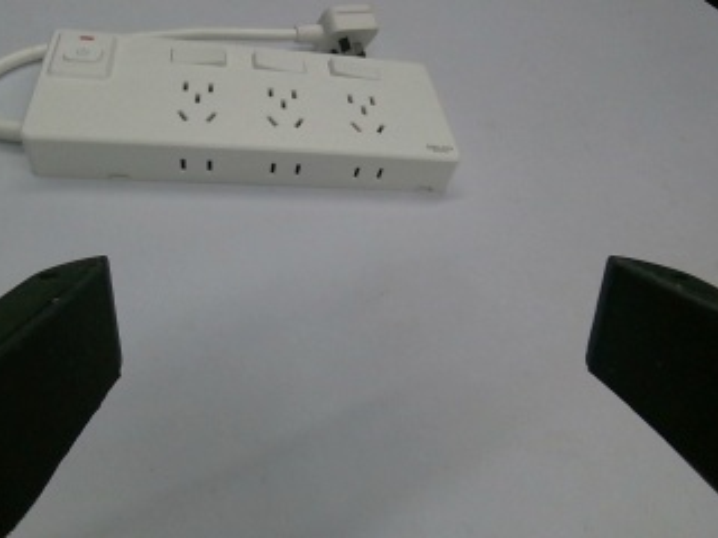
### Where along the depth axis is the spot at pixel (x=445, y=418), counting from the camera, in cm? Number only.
20.3

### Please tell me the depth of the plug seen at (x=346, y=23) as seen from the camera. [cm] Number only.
29.8

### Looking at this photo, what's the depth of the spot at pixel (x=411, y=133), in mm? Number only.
263

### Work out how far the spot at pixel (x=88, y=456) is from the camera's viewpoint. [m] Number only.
0.161

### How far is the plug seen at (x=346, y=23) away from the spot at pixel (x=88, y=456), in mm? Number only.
269

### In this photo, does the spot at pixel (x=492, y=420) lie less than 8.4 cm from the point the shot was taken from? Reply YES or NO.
NO

